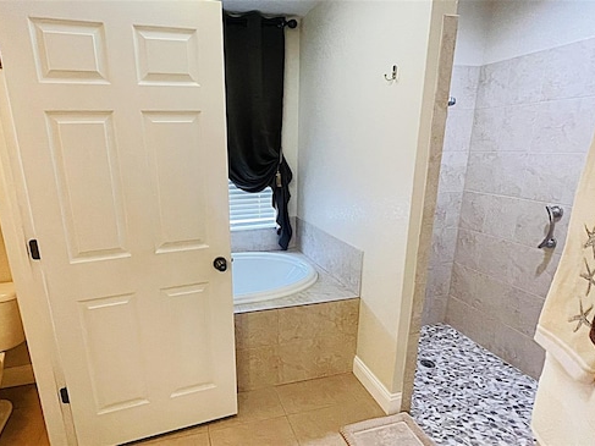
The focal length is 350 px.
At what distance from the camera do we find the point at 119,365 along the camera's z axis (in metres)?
1.52

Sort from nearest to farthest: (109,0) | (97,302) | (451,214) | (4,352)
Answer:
(109,0) → (97,302) → (4,352) → (451,214)

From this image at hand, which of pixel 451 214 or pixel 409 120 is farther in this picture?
pixel 451 214

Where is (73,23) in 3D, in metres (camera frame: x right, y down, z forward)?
(-0.79, -0.70, 1.15)

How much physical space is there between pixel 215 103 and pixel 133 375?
1.30 meters

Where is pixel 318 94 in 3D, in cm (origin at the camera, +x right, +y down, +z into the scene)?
(14, -94, 255)

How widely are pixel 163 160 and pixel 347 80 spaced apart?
4.26ft

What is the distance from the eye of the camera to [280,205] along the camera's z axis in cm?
299

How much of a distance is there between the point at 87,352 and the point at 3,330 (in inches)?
24.2

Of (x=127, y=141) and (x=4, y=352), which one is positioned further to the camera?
(x=4, y=352)

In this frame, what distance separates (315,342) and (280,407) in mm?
421

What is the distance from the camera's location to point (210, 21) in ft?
4.38

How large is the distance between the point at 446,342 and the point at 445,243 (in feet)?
2.43

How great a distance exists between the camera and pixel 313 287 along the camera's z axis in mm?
2307

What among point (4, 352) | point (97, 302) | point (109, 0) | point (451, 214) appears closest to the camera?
point (109, 0)

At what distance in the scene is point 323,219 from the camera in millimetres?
2638

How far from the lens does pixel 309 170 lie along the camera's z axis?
9.24ft

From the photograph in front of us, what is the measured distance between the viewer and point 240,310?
6.47 feet

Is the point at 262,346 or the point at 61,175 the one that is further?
the point at 262,346

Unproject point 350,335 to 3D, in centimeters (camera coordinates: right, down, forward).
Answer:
(32, 71, 223)

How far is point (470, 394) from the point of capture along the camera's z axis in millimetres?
2157

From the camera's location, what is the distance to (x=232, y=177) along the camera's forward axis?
2797 millimetres

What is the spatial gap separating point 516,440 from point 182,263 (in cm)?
186
